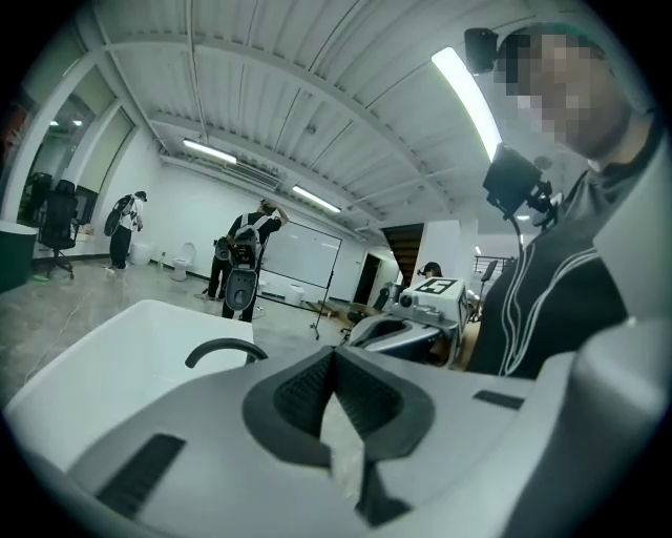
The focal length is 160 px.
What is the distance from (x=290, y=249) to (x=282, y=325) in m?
1.257

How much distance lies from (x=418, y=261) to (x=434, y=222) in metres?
0.837

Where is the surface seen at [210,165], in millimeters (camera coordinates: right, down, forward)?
(-2766, -2356, 2632)

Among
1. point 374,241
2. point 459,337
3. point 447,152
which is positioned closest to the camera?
point 459,337

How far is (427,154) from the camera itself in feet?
5.148

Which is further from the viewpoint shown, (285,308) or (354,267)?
(354,267)

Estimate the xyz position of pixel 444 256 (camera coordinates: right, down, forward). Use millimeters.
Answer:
(1901, -227, 2388)

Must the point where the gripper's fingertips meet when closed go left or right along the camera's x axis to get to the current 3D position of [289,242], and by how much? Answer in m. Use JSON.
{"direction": "left", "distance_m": 0.706}

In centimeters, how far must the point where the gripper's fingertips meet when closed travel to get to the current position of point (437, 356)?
14.9

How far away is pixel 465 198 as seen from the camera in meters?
1.995

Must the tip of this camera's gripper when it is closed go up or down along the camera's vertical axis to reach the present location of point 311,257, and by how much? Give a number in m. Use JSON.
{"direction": "up", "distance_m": 0.251}

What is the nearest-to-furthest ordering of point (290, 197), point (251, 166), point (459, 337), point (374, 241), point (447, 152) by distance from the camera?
point (459, 337) < point (447, 152) < point (251, 166) < point (290, 197) < point (374, 241)

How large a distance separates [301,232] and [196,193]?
9.813 feet

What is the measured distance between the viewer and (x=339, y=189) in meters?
3.040

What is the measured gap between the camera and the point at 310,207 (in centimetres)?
413.6

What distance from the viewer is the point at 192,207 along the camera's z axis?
2827mm

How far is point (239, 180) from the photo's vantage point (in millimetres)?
3023

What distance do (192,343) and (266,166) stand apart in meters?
3.481

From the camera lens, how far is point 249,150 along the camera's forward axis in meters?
2.121

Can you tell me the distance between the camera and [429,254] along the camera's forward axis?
104.04 inches

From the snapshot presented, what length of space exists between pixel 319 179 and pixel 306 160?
0.452 m

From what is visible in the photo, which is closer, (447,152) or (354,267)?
(447,152)

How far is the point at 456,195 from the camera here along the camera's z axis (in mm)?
2063

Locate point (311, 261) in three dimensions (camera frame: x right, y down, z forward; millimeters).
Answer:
(-363, -146, 2537)

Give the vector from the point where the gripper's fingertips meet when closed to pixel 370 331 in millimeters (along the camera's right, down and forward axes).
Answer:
(31, 13, 52)

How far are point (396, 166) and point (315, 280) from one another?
216.3 cm

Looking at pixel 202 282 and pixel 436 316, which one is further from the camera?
pixel 202 282
